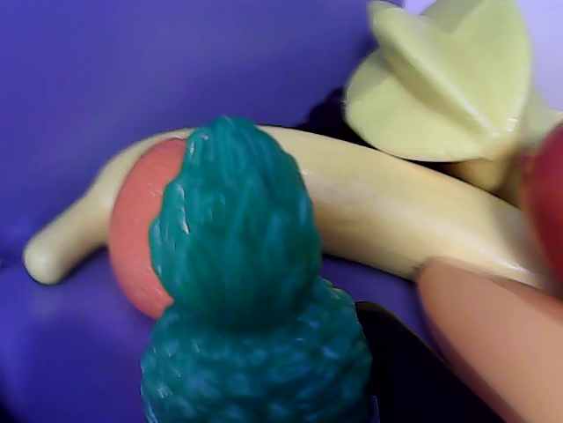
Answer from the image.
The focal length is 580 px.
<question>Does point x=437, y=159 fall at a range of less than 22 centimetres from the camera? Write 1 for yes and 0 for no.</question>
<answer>1</answer>
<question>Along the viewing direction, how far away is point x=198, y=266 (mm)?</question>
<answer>Roughly 76 millimetres.</answer>
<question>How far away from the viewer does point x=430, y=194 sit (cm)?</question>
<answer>Roughly 16.4 centimetres.</answer>
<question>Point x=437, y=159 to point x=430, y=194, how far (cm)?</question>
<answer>Roughly 1.0 centimetres.</answer>
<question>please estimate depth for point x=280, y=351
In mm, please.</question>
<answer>Roughly 82 millimetres.</answer>
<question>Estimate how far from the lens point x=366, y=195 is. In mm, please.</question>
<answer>Roughly 167 millimetres.</answer>
